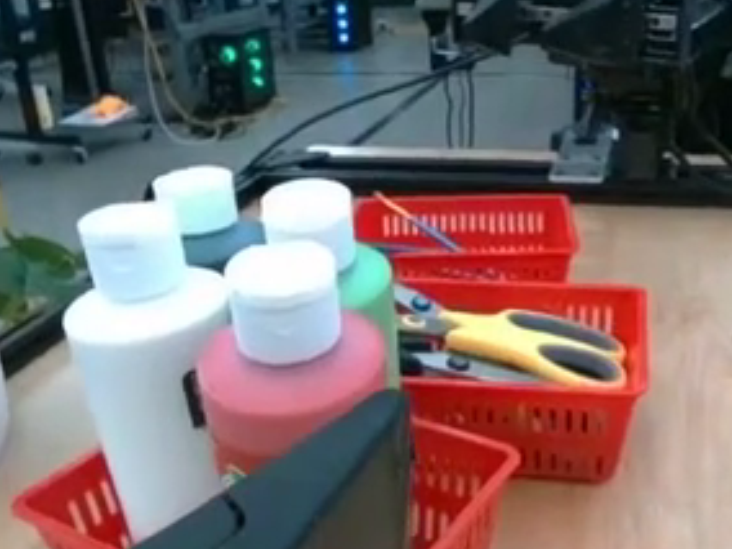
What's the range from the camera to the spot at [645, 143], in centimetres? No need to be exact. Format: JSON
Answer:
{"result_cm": 72}
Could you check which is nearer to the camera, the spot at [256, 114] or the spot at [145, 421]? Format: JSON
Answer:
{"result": "spot at [145, 421]"}
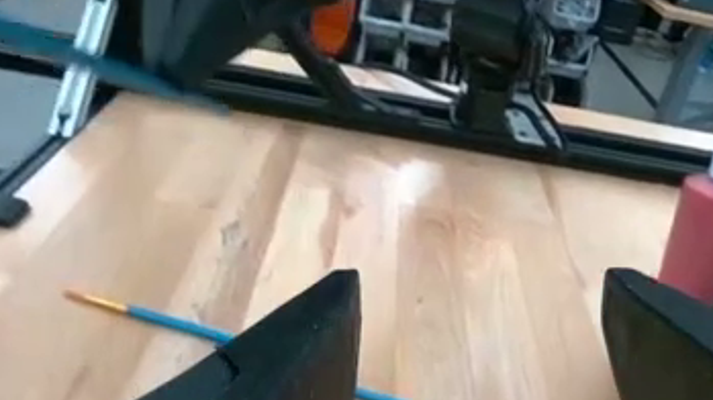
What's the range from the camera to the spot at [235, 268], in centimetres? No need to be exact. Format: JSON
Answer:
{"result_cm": 45}
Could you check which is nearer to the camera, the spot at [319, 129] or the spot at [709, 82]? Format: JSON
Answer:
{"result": "spot at [319, 129]"}
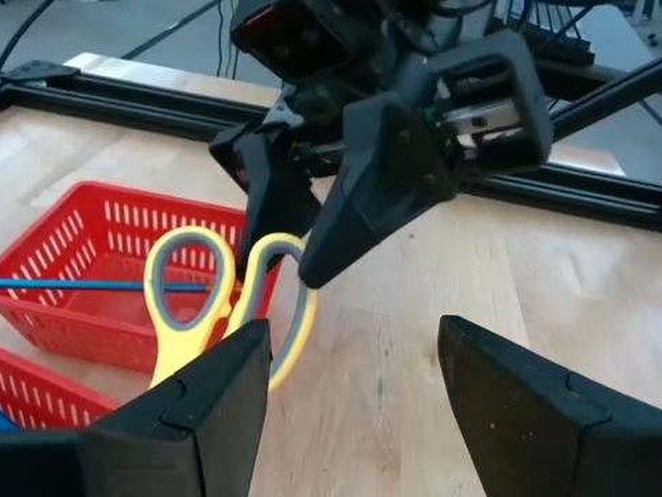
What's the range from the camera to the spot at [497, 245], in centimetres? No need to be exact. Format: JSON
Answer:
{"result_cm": 41}
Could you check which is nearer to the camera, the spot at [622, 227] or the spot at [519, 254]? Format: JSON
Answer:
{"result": "spot at [519, 254]"}
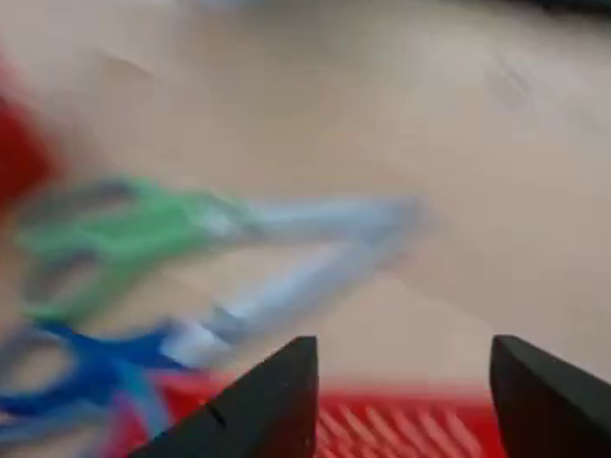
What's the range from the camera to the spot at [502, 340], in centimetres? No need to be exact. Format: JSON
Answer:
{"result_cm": 10}
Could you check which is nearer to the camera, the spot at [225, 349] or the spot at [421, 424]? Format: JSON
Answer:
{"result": "spot at [421, 424]"}
